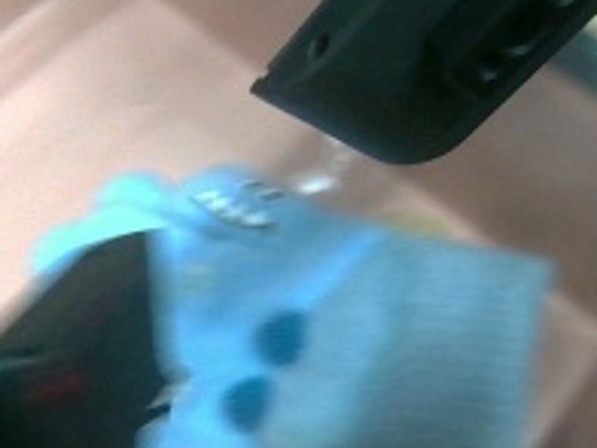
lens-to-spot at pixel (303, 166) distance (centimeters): 22
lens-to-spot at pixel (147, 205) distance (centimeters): 20
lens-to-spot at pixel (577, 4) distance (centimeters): 7
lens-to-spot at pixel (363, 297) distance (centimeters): 17
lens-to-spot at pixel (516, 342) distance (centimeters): 15
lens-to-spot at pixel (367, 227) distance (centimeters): 18
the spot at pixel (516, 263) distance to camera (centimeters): 16
